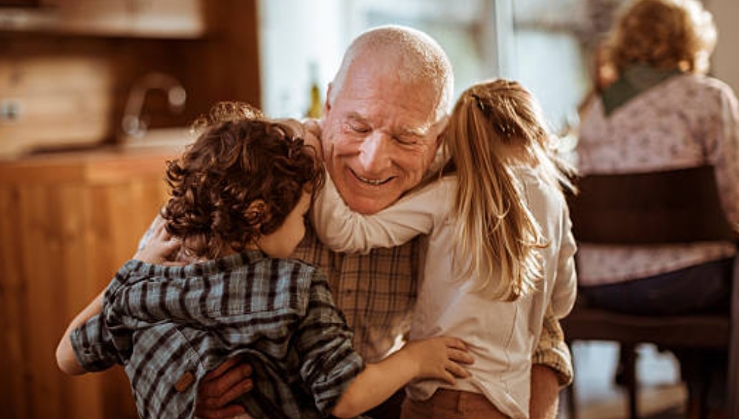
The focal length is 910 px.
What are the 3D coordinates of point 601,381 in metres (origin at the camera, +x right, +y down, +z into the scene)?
(0.97, 0.72, 3.85)

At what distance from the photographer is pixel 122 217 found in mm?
2995

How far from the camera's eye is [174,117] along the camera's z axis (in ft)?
20.2

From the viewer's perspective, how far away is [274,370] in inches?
53.0

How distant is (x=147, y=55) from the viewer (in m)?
6.01

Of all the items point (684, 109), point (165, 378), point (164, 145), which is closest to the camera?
point (165, 378)

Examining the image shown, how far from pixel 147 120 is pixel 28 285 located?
3.16 meters

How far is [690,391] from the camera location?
10.0 feet

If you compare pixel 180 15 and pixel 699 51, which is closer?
pixel 699 51

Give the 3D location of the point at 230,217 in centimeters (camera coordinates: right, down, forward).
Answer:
(-21, 1, 133)

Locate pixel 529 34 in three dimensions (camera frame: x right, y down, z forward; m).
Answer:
(0.95, -1.05, 5.43)

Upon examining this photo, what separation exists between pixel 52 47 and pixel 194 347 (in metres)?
4.52

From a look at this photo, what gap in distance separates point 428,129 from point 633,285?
1.38 m

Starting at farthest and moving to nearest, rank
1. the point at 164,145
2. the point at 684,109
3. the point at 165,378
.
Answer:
the point at 164,145 > the point at 684,109 > the point at 165,378

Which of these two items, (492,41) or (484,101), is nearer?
(484,101)

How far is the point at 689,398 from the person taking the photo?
10.0ft

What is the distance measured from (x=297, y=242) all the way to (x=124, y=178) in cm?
174

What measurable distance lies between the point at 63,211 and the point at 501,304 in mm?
1849

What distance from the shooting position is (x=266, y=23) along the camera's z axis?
19.2ft

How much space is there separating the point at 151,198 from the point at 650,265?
64.5 inches

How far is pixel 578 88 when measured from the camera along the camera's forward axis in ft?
17.3

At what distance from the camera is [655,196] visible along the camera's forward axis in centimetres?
242

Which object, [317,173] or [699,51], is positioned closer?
[317,173]
